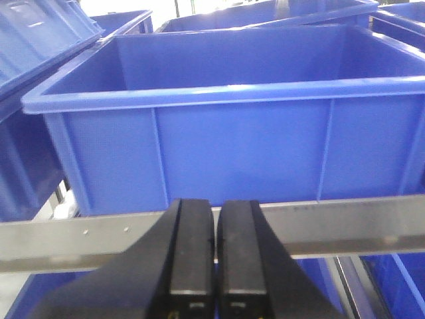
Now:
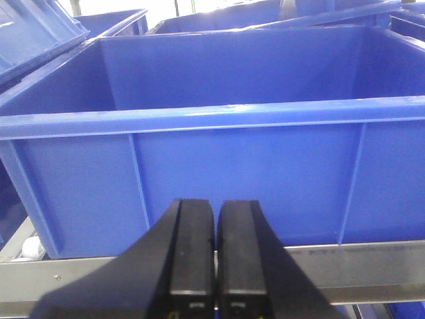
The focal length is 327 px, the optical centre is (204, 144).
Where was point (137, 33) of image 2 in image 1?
[143, 32]
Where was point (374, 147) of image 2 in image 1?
[343, 119]
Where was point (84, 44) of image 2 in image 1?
[101, 41]
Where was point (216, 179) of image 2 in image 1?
[219, 145]
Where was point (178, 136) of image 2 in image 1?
[189, 110]
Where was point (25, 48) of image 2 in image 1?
[54, 44]
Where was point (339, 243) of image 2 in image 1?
[318, 200]
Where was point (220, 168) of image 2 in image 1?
[221, 136]
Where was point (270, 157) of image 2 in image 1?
[261, 127]
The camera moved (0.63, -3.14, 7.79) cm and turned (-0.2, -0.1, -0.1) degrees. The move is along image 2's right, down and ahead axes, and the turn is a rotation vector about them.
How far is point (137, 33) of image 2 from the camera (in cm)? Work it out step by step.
In image 1: (143, 32)
Lens distortion: small
With the camera's turn undone = (143, 32) rotated by (0.2, 0.1, 0.1) degrees = (144, 31)
Disparity in x = 144 - 137 = 7 px, too small to triangulate
Estimated depth ~ 81.9 cm
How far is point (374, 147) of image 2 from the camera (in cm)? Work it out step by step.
In image 1: (343, 119)
Lens distortion: small
With the camera's turn undone = (343, 119) rotated by (0.2, 0.1, 0.1) degrees = (344, 118)
Disparity in x = 344 - 374 = -30 px
Pixels from centre = 344 - 204 = 140 px
Depth = (focal length * move right - pixels from centre * move ahead) / disparity = (327 * 0.63 - 140 * 7.79) / (-30) = (206.01 - 1090.6) / (-30) = -884.59 / (-30) = 29.5 cm
